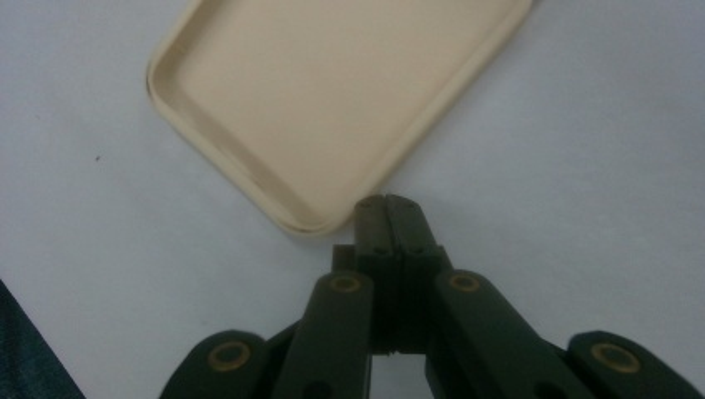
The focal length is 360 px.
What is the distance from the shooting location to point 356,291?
0.067m

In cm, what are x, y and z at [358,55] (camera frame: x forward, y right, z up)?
(11.6, 0.2, 4.6)

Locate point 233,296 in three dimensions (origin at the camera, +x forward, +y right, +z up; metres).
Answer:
(0.122, -0.040, -0.033)

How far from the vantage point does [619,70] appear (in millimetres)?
103

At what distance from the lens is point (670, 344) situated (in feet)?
0.328

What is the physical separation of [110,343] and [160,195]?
58 millimetres

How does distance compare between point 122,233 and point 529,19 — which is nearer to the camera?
point 529,19

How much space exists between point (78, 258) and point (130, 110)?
0.059 metres

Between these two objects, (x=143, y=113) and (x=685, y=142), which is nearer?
(x=685, y=142)

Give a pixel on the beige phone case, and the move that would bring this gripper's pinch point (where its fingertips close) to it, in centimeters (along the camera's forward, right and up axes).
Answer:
(333,92), offset (0.5, -1.5, 4.1)

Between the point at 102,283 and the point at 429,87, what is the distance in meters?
0.135

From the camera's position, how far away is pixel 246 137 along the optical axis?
0.400 feet

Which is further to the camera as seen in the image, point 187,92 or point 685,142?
point 187,92

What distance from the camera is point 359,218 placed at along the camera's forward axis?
0.284ft

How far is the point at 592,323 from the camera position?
4.08 inches

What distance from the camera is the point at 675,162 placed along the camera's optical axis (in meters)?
0.101

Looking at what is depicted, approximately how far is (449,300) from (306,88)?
0.272 feet

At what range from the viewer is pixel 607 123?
0.104 meters
